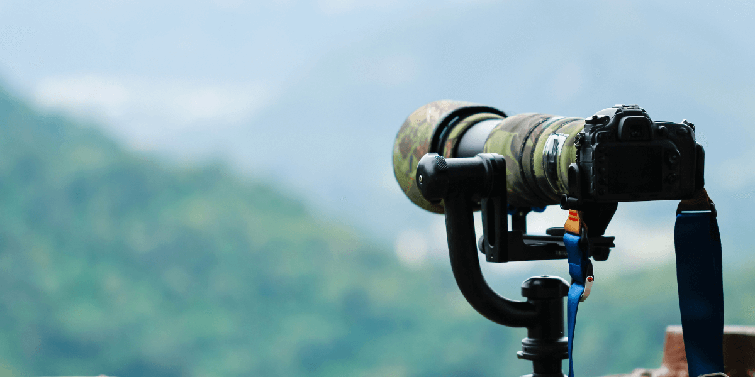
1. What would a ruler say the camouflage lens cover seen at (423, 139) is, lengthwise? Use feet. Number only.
0.4
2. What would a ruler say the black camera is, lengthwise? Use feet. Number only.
0.4
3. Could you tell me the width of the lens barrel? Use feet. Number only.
0.3
